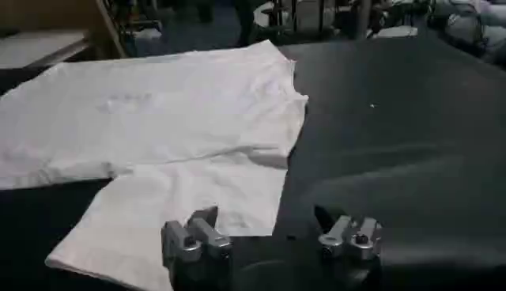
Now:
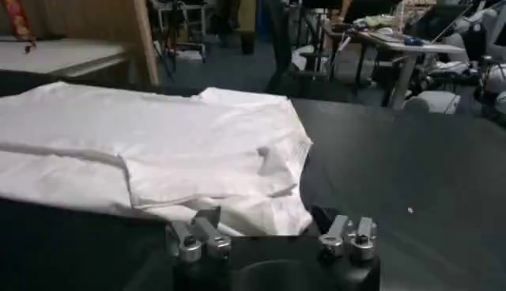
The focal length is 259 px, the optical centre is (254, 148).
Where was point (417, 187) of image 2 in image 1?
[376, 92]
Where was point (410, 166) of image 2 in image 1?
[370, 80]
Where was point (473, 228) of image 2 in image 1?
[416, 109]
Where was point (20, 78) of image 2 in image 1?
[1, 75]
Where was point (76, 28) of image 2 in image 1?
[25, 20]
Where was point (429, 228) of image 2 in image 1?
[386, 114]
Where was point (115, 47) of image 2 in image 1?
[77, 34]
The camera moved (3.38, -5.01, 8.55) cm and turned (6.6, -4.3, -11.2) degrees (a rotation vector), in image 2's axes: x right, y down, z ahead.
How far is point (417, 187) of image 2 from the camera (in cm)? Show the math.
In image 1: (376, 92)
Lens distortion: small
With the camera's turn undone = (376, 92) rotated by (-6.6, 4.3, 11.2) degrees = (405, 148)
Disparity in y = 148 - 187 = -39 px
Pixels from centre = 148 - 148 = 0 px
Depth = (focal length * move down - pixels from centre * move ahead) / disparity = (259 * (-5.01) - 0 * 8.55) / (-39) = (-1297.59 - 0) / (-39) = -1297.59 / (-39) = 33.3 cm
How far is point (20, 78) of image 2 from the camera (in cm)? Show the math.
In image 1: (1, 75)
Lens distortion: small
With the camera's turn undone = (1, 75) rotated by (-6.6, 4.3, 11.2) degrees = (58, 69)
Disparity in x = 58 - 20 = 38 px
Pixels from centre = 58 - 254 = -196 px
Depth = (focal length * move right - pixels from centre * move ahead) / disparity = (259 * 3.38 - (-196) * 8.55) / 38 = (875.42 - (-1675.8)) / 38 = 2551.22 / 38 = 67.1 cm
